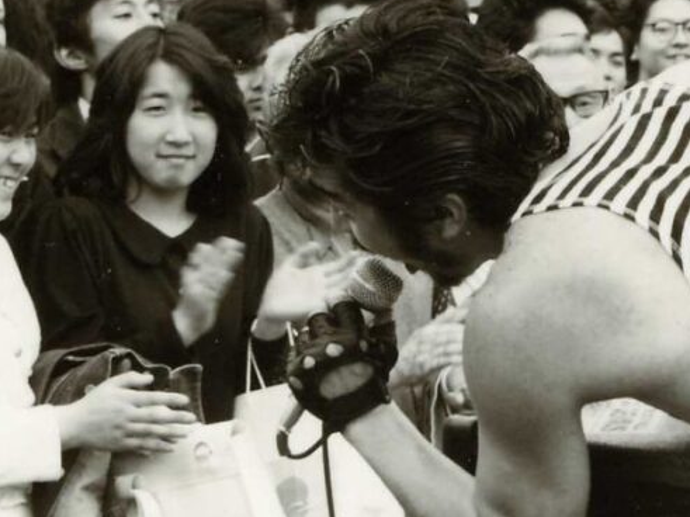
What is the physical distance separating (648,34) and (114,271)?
13.3ft

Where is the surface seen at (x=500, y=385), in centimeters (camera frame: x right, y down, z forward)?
(21, 17, 229)

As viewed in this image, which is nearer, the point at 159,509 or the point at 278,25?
the point at 159,509

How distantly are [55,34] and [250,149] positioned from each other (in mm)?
810

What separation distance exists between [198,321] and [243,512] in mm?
490

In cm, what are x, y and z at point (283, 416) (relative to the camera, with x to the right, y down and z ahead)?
(-12, 31, 336)

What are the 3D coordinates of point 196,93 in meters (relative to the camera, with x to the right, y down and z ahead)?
(-0.34, -0.37, 3.80)

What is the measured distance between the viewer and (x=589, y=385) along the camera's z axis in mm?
2253

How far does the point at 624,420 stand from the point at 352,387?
0.50 metres

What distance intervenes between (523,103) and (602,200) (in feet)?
0.64

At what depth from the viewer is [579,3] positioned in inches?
222

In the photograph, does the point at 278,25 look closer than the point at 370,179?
No

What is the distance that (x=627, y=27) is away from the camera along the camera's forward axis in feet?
24.1

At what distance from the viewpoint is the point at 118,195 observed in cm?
375

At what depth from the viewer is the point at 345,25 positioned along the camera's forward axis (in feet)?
8.05

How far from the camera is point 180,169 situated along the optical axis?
3716 millimetres

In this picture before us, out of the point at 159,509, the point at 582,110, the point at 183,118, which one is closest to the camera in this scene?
the point at 159,509

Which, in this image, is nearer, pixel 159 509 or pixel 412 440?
pixel 412 440

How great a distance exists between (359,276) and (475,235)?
18.4 inches

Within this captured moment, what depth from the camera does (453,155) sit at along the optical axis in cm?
234

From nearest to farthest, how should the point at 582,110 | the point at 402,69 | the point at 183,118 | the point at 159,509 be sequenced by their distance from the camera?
1. the point at 402,69
2. the point at 159,509
3. the point at 183,118
4. the point at 582,110

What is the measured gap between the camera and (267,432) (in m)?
3.42

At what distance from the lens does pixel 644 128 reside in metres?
2.41
